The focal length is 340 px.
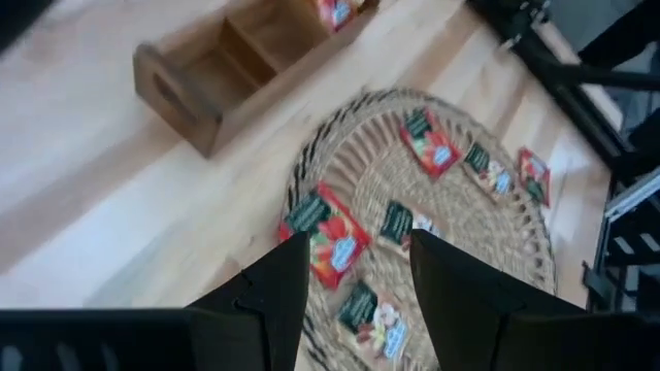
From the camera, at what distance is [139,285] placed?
0.229 m

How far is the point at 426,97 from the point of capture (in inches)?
16.43

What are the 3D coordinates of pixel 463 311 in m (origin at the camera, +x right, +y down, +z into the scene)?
(0.028, 0.026, 0.071)

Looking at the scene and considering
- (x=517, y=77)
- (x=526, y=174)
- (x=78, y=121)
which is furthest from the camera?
(x=517, y=77)

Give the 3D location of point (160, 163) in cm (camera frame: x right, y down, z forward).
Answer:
(-13.3, -2.0, 25.8)

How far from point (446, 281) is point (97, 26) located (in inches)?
12.72

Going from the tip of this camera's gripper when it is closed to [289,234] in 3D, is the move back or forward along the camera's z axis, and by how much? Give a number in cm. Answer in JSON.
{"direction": "forward", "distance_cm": 16.3}

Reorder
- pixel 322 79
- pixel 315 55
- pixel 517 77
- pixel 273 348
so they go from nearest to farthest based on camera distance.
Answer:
pixel 273 348 < pixel 315 55 < pixel 322 79 < pixel 517 77

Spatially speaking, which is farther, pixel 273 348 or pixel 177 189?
pixel 177 189

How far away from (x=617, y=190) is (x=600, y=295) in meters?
0.228

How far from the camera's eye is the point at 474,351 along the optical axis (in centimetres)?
6.8

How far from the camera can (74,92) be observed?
0.802ft

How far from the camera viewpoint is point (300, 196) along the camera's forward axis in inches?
11.58

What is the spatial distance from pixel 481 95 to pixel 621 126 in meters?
0.372

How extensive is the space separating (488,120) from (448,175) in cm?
14.5

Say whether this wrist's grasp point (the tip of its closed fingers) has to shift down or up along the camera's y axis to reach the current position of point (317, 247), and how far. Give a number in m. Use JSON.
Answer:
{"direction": "down", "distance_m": 0.030}

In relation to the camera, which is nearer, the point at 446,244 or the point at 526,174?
the point at 446,244

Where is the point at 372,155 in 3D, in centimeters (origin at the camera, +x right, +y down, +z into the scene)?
(4.3, -3.6, 35.3)

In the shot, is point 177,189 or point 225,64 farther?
point 225,64

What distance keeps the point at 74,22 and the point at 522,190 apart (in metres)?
0.513

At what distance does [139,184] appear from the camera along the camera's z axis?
0.247 metres

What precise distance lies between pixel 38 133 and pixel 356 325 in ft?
0.905

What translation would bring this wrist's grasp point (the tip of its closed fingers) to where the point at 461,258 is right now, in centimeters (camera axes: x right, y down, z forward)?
(2.2, -0.2, -2.7)

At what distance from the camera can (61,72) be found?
24.4 cm

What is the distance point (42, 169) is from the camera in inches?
8.76

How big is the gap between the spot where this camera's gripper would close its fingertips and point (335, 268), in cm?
18.5

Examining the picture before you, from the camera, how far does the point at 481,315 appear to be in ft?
0.212
